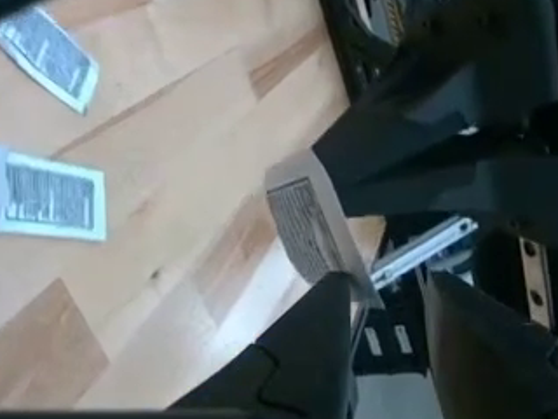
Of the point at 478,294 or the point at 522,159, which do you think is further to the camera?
the point at 522,159

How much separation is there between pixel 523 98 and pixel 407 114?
1.26 inches

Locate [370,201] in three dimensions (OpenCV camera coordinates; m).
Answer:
(0.024, -0.002, 0.146)

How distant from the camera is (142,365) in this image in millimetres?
275

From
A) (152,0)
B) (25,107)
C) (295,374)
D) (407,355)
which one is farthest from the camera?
(407,355)

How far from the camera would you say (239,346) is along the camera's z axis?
35.3 cm

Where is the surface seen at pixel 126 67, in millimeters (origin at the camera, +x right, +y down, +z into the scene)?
(-77, -73, 299)

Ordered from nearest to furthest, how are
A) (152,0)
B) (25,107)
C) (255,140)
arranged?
1. (25,107)
2. (152,0)
3. (255,140)

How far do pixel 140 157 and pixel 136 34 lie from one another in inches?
2.71

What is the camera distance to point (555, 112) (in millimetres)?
151

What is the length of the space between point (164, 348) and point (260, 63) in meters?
0.237

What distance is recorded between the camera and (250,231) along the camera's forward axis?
0.384 m

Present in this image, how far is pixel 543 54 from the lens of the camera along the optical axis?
0.137 m

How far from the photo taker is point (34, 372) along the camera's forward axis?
0.224 metres

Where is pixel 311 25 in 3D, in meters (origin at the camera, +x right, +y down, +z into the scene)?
(0.033, -0.180, 0.550)

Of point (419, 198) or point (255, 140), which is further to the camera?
point (255, 140)

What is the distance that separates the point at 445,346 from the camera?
9.0 cm

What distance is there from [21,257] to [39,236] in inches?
0.47

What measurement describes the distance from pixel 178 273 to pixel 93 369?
75 mm

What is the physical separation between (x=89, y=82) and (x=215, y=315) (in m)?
0.145

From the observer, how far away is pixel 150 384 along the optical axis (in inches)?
10.98

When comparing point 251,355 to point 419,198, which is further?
point 419,198

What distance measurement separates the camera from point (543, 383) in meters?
0.061
